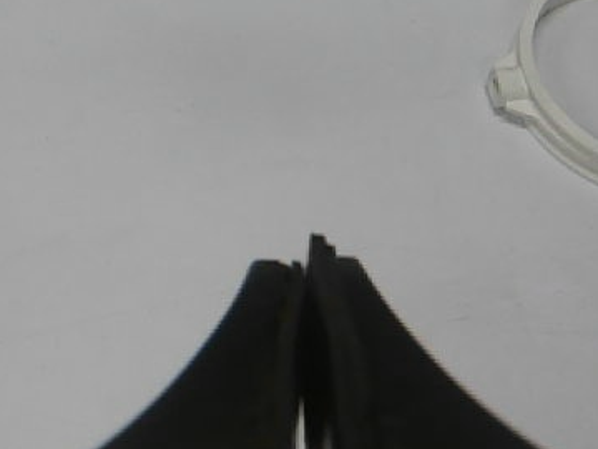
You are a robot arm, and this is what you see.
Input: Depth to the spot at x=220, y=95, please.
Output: 364 mm
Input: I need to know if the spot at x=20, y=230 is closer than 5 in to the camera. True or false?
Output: False
